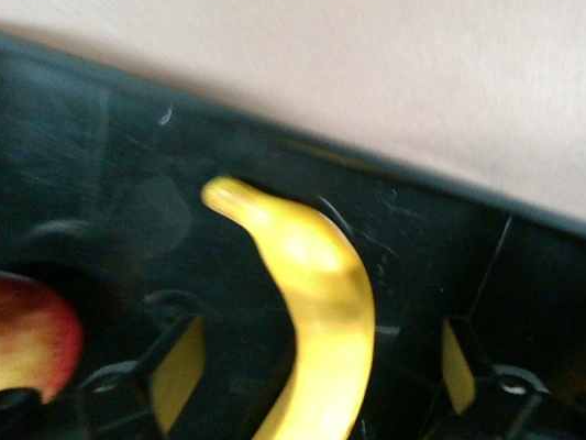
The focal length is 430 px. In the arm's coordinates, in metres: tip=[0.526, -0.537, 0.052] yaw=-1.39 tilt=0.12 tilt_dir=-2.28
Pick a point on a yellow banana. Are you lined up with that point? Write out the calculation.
Yellow banana: pixel (316, 268)
Where the gripper would land: (322, 320)
Gap right in the picture ≈ -0.002 m
Gap up in the picture ≈ 0.022 m
Picture right, in the arm's axes = (cos(yaw), sin(yaw)) = (cos(-1.39), sin(-1.39)) = (0.180, -0.984)
Picture up, in the arm's axes = (-sin(yaw), cos(yaw)) = (0.984, 0.180)
Move = gap right · picture right + gap up · picture up = -0.002 · (0.180, -0.984) + 0.022 · (0.984, 0.180) = (0.021, 0.006) m
Goal = tip + move = (0.526, -0.537) + (0.021, 0.006) = (0.547, -0.531) m
Length of the move = √(0.021² + 0.006²) = 0.022 m
Lined up (within 0.02 m)? 0.022 ≥ 0.02, so no
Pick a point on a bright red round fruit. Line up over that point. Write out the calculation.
Bright red round fruit: pixel (36, 325)
Where the gripper would land: (322, 320)
Gap right in the picture ≈ -0.117 m
Gap up in the picture ≈ 0.004 m
Picture right, in the arm's axes = (cos(yaw), sin(yaw)) = (cos(-1.39), sin(-1.39)) = (0.180, -0.984)
Picture up, in the arm's axes = (-sin(yaw), cos(yaw)) = (0.984, 0.180)
Move = gap right · picture right + gap up · picture up = -0.117 · (0.180, -0.984) + 0.004 · (0.984, 0.180) = (-0.017, 0.116) m
Goal = tip + move = (0.526, -0.537) + (-0.017, 0.116) = (0.509, -0.421) m
Length of the move = √((-0.017)² + 0.116²) = 0.117 m
Already lined up (within 0.02 m)? 0.117 ≥ 0.02, so no
